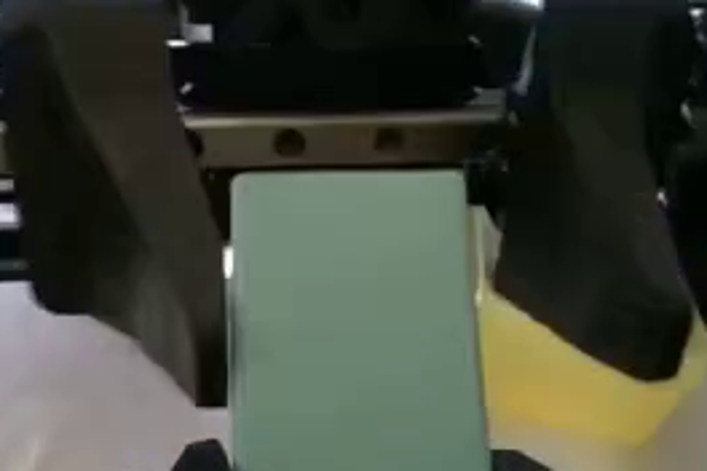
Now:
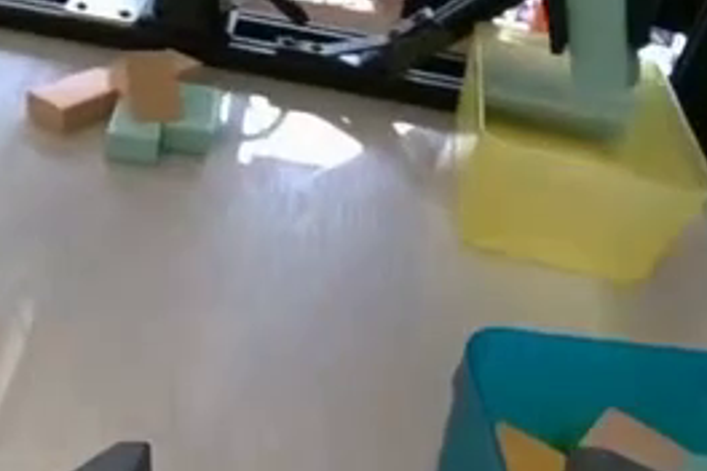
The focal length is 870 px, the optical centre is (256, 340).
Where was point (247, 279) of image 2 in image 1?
hidden
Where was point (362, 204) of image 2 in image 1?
hidden
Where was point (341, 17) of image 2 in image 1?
hidden
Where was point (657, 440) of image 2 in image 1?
out of view
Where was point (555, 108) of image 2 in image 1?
hidden
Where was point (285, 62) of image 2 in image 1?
hidden
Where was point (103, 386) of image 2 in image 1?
out of view
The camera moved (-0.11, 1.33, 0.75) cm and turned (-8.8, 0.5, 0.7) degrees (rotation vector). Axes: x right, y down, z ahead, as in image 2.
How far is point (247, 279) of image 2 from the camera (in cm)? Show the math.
Same point in image 1: hidden, so can't triangulate
Estimated depth ≈ 44.4 cm
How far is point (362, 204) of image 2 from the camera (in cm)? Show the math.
Same point in image 1: hidden, so can't triangulate
Estimated depth ≈ 51.8 cm
